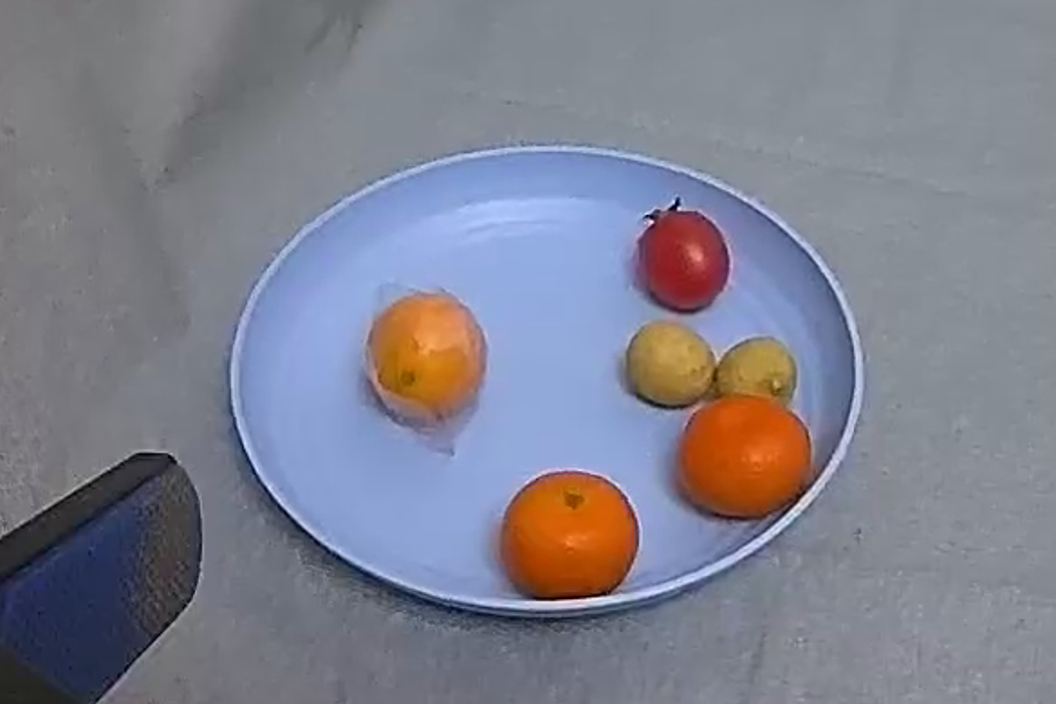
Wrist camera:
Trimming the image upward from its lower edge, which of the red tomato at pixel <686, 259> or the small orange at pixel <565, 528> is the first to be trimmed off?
the small orange
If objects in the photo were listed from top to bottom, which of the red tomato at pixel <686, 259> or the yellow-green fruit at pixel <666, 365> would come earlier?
the red tomato
